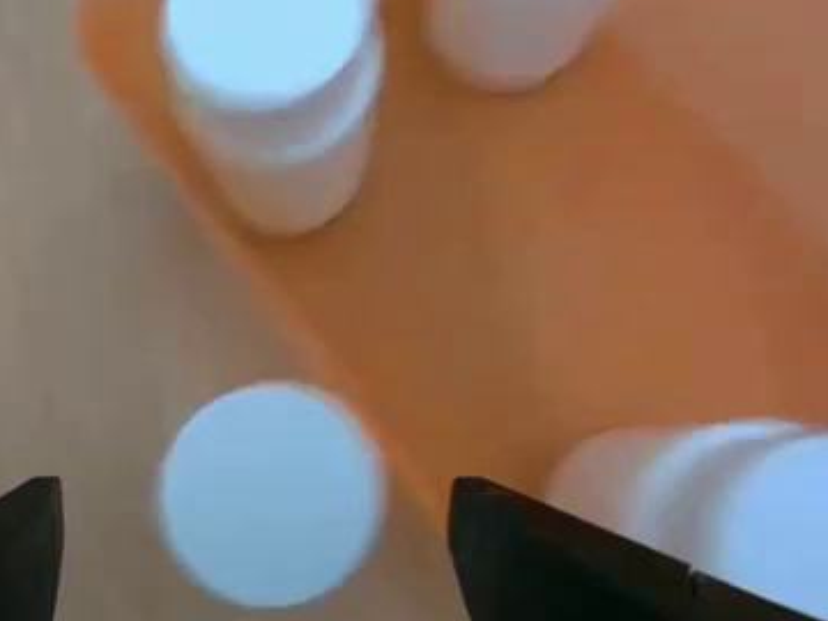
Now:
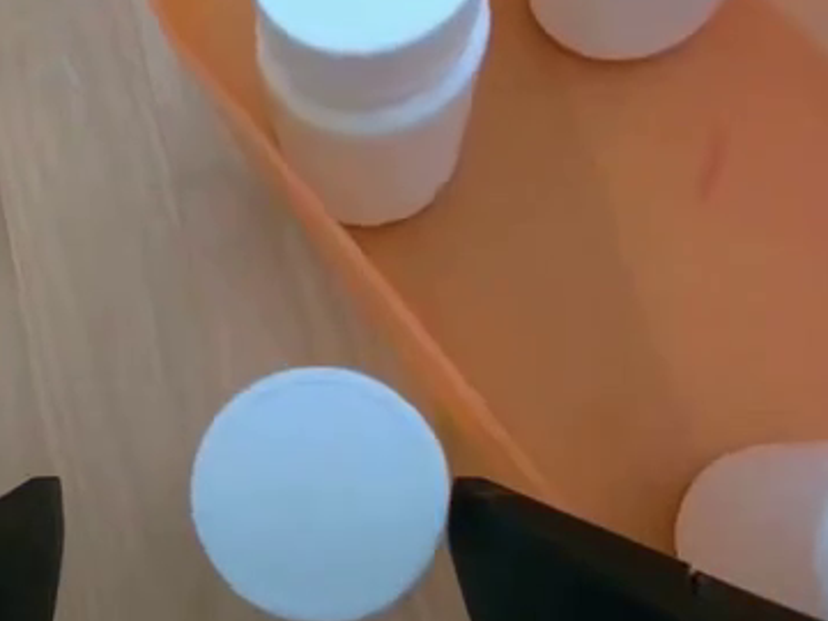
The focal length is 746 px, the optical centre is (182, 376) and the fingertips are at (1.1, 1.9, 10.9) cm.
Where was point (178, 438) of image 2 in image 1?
[114, 432]
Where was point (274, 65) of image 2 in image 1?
[190, 106]
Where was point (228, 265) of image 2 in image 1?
[157, 271]
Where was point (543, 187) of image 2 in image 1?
[435, 203]
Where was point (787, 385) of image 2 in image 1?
[638, 375]
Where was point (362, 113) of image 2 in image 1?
[266, 149]
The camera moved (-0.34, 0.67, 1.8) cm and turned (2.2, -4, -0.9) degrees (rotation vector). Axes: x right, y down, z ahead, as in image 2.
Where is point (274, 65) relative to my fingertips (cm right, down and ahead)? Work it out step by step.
In image 1: (190, 106)
Lens distortion: small
Corrected for the turn = (190, 106) rotated by (-2.2, 4, 0.9) degrees = (246, 138)
Parallax in y = 138 − 65 = 73 px
Pixels from centre = 138 − 376 = -238 px
Depth = (focal length × move down − pixels from centre × move ahead) ÷ parallax = (746 × 0.67 − (-238) × 1.8) ÷ 73 = (499.82 − (-428.4)) ÷ 73 = 928.22 ÷ 73 = 12.7 cm
Right of the camera = (x − centre x) × depth ÷ focal length = (274 − 182) × 12.7 ÷ 746 = 1.6 cm
Down from the camera = (y − centre y) × depth ÷ focal length = (65 − 376) × 12.7 ÷ 746 = -5.3 cm
Offset = (right, down, depth) − fingertips = (1.6, -5.3, 12.7) − (1.1, 1.9, 10.9) = (0.5, -7.2, 1.8) cm
Between the fingers? no
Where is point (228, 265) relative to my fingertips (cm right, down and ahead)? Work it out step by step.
In image 1: (157, 271)
Lens distortion: small
Corrected for the turn = (157, 271) rotated by (-2.2, 4, 0.9) degrees = (211, 300)
Parallax in y = 300 − 265 = 35 px
Pixels from centre = 300 − 376 = -76 px
Depth = (focal length × move down − pixels from centre × move ahead) ÷ parallax = (746 × 0.67 − (-76) × 1.8) ÷ 35 = (499.82 − (-136.8)) ÷ 35 = 636.62 ÷ 35 = 18.2 cm
Right of the camera = (x − centre x) × depth ÷ focal length = (228 − 182) × 18.2 ÷ 746 = 1.1 cm
Down from the camera = (y − centre y) × depth ÷ focal length = (265 − 376) × 18.2 ÷ 746 = -2.7 cm
Offset = (right, down, depth) − fingertips = (1.1, -2.7, 18.2) − (1.1, 1.9, 10.9) = (0.0, -4.6, 7.3) cm
Between the fingers? no
